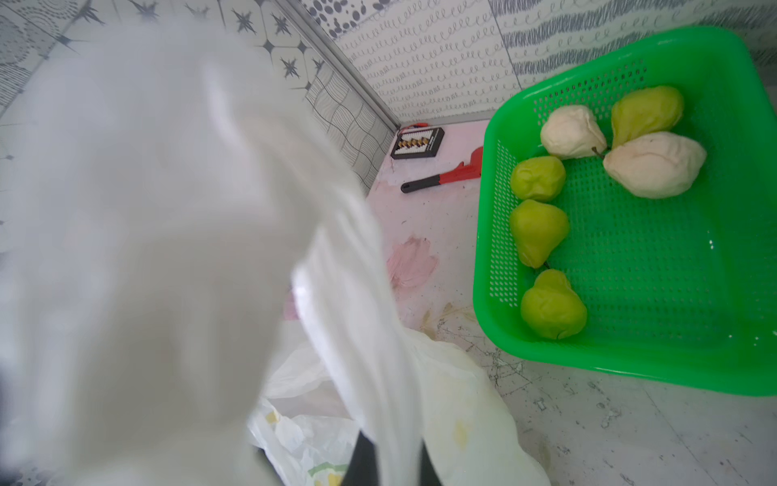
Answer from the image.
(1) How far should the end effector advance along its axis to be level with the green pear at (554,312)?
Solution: 185 mm
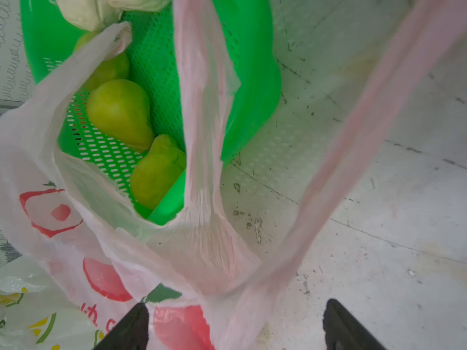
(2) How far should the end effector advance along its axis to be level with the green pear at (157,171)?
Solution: 140 mm
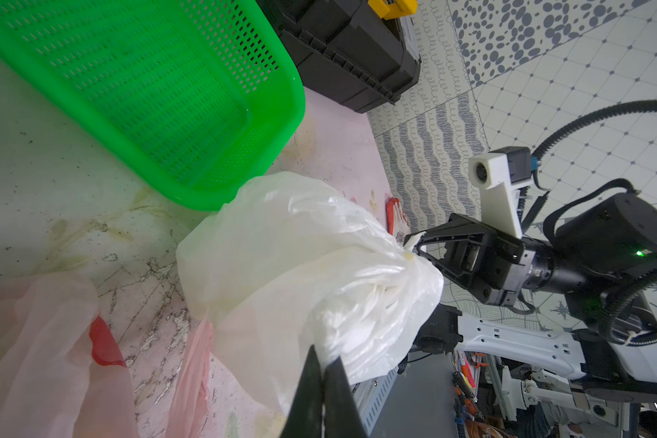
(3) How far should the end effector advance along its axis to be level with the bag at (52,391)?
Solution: 8 mm
